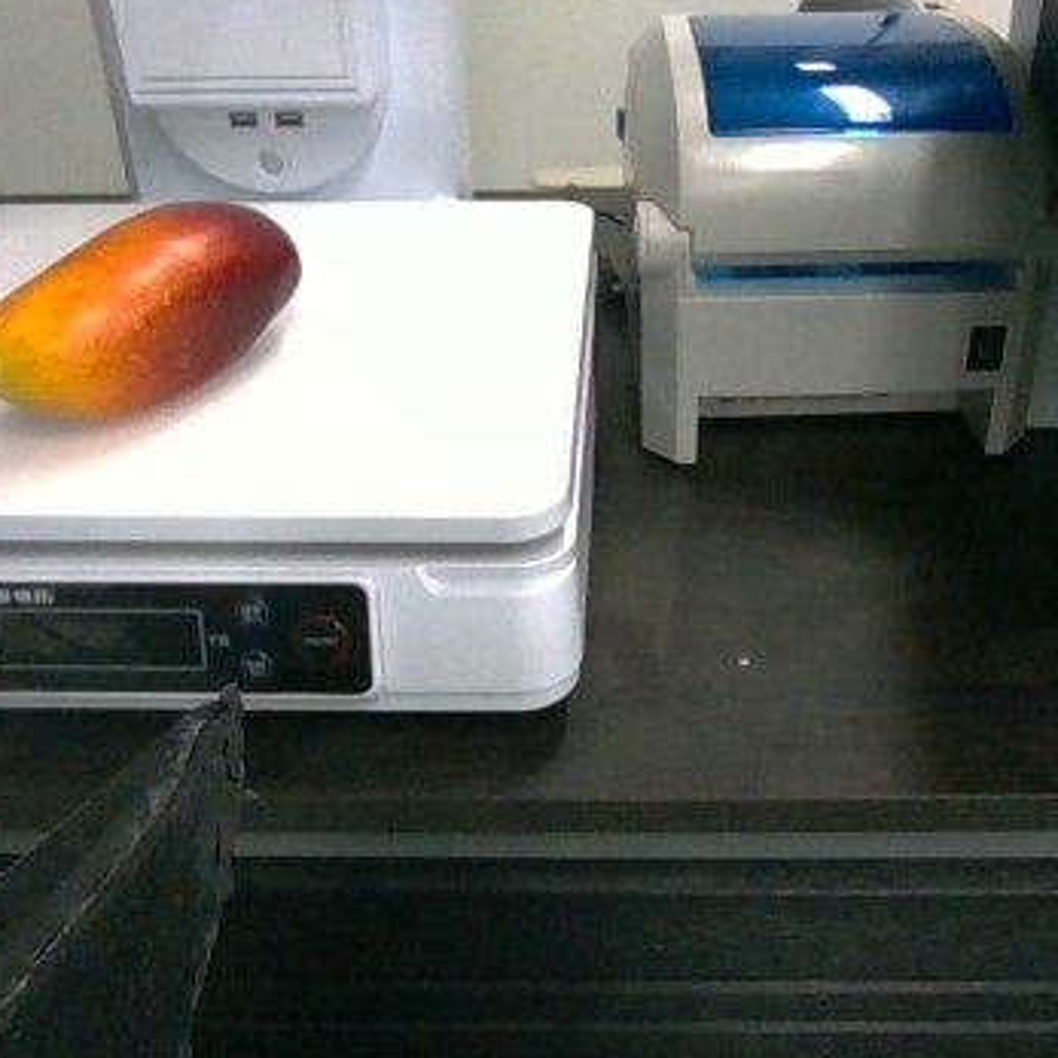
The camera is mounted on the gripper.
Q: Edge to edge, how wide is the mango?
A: 5.9 cm
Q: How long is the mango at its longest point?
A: 11.1 cm
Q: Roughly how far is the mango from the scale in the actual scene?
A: 12.1 cm
